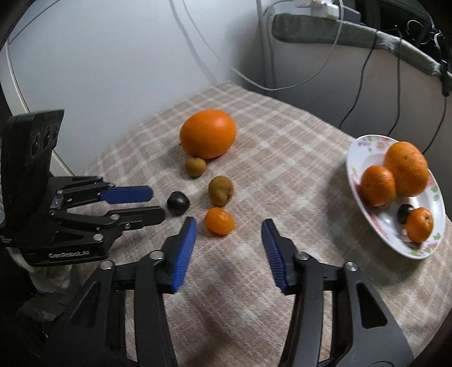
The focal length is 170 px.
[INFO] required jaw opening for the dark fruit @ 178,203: 0.023 metres.
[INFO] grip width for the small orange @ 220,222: 0.028 metres.
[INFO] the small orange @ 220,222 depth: 0.151 metres.
